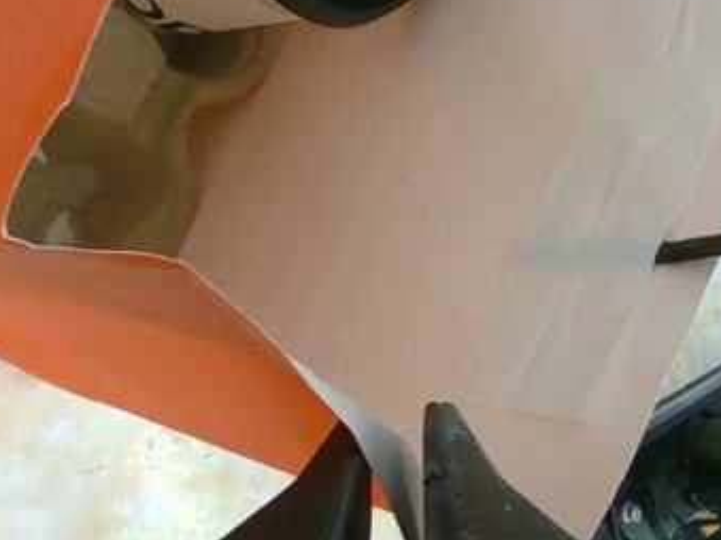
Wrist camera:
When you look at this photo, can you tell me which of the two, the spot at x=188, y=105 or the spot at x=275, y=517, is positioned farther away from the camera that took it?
The spot at x=188, y=105.
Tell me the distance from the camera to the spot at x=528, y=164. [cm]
About 25.9 cm.
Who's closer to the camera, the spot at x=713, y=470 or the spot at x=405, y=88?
The spot at x=405, y=88.
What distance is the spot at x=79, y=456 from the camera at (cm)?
About 37.0 cm.
